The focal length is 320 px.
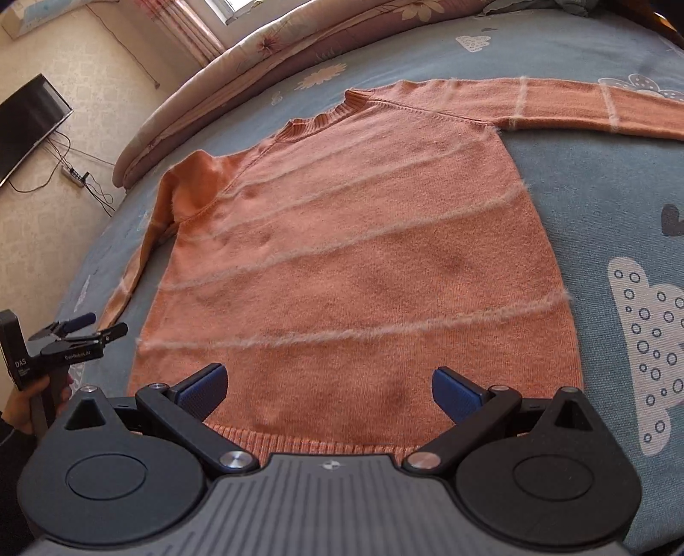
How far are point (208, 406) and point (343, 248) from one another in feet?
0.640

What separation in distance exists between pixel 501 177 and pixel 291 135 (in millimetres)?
392

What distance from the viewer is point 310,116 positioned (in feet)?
1.741

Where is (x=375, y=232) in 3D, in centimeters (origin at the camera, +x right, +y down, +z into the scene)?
(3.8, -5.2, 26.7)

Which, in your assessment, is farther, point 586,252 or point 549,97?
point 549,97

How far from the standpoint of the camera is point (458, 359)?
181mm

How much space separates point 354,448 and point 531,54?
59.5 centimetres

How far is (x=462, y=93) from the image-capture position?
33.2cm

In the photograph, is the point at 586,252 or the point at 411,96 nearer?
the point at 586,252

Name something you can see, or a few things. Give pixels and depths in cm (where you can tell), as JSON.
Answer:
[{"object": "television", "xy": [30, 124]}, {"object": "sweater", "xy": [364, 257], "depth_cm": 26.1}]

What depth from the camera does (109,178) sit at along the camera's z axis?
1.634 m

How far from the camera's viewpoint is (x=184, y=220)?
1.516 feet

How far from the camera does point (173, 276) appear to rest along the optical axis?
1.363ft

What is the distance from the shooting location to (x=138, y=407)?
0.076m

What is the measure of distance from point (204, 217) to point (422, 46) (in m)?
0.584

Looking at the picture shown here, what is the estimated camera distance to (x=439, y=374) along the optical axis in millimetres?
131

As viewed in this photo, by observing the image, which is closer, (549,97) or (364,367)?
(364,367)

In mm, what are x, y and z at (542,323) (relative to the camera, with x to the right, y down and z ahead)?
(127, 18, 161)
